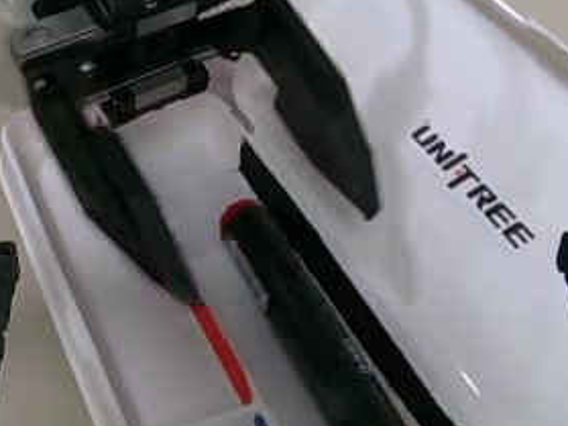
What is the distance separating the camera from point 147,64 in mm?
245

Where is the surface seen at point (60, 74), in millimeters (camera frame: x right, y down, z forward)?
(-65, -40, 228)

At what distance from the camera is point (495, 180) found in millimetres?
249

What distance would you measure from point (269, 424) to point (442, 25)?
14.3 cm

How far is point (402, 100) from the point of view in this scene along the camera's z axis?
270mm

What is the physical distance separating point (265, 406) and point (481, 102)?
11.7cm

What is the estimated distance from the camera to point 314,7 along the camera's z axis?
11.61 inches

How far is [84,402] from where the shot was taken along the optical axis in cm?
21.0

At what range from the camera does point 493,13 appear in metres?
0.259

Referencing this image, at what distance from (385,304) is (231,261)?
0.051m

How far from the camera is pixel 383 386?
23.3 cm

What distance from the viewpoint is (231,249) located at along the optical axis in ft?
0.850

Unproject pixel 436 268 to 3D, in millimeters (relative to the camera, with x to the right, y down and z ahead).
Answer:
(46, 17, 250)

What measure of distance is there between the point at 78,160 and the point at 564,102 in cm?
14.3

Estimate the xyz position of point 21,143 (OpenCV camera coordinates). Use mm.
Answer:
(-86, -23, 258)

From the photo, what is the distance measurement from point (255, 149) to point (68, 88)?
7.4 cm

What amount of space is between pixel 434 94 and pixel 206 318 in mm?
105

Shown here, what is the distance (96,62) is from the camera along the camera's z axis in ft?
0.770
